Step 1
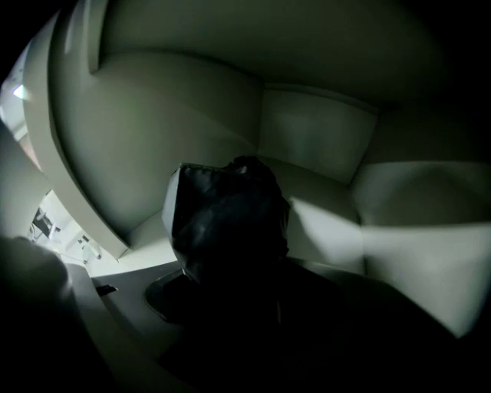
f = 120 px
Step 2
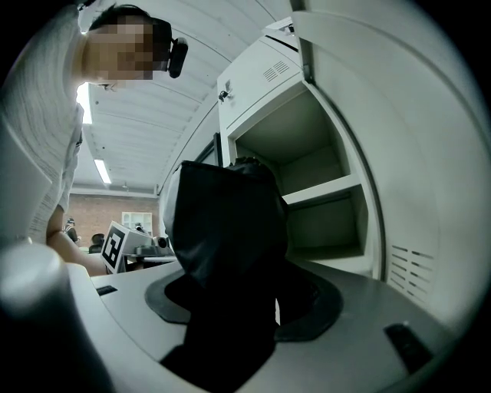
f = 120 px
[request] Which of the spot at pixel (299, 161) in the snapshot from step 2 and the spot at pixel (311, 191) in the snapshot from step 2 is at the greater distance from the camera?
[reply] Of the spot at pixel (299, 161) in the snapshot from step 2 and the spot at pixel (311, 191) in the snapshot from step 2, the one with the larger depth is the spot at pixel (299, 161) in the snapshot from step 2.
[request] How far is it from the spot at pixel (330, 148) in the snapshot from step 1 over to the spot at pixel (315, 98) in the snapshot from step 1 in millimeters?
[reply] The actual distance between the spot at pixel (330, 148) in the snapshot from step 1 and the spot at pixel (315, 98) in the snapshot from step 1 is close to 105 mm.
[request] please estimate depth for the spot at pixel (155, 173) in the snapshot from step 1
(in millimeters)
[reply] The distance between the camera and the spot at pixel (155, 173) in the snapshot from step 1 comes out to 114 mm.
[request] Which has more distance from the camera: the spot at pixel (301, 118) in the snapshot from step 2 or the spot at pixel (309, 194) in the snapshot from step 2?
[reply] Of the spot at pixel (309, 194) in the snapshot from step 2 and the spot at pixel (301, 118) in the snapshot from step 2, the camera is farther from the spot at pixel (301, 118) in the snapshot from step 2.
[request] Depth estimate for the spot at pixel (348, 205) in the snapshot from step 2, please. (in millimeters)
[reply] The distance between the lens and the spot at pixel (348, 205) in the snapshot from step 2 is 344 mm.
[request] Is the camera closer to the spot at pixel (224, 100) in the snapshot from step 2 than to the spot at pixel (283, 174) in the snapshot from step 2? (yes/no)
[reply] Yes.
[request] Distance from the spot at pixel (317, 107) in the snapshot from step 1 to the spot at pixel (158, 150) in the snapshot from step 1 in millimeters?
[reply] The distance separating the spot at pixel (158, 150) in the snapshot from step 1 and the spot at pixel (317, 107) in the snapshot from step 1 is roughly 277 mm.
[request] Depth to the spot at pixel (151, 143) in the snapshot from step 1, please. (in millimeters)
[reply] The spot at pixel (151, 143) in the snapshot from step 1 has a depth from the camera of 96 mm.
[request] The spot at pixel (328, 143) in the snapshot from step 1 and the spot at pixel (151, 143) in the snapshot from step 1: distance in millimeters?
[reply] The spot at pixel (151, 143) in the snapshot from step 1 lies at a distance from the spot at pixel (328, 143) in the snapshot from step 1 of about 291 mm.
